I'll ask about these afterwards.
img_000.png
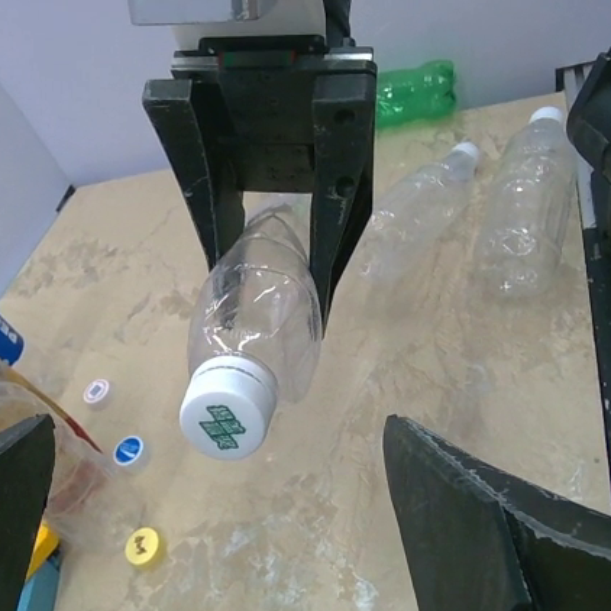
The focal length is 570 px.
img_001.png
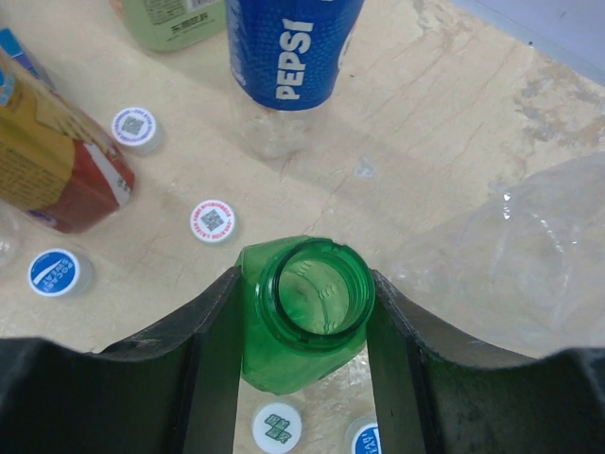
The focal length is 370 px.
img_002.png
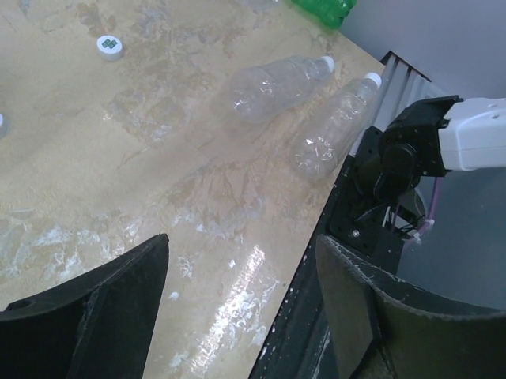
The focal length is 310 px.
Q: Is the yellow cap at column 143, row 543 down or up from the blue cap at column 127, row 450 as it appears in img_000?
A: Down
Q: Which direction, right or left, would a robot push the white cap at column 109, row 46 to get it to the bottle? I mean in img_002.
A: Right
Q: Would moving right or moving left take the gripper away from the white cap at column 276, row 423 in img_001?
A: Right
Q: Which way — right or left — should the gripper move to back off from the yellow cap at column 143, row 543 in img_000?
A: Right
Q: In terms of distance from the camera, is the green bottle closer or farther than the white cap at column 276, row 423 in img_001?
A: Closer
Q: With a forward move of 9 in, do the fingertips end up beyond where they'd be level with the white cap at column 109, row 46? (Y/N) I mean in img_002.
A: N
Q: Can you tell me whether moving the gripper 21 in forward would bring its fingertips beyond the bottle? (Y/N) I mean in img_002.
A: Y
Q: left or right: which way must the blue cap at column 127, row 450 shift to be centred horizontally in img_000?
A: Right
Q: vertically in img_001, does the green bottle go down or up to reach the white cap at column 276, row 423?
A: Down
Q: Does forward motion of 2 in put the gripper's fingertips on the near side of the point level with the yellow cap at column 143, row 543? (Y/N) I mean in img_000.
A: Y
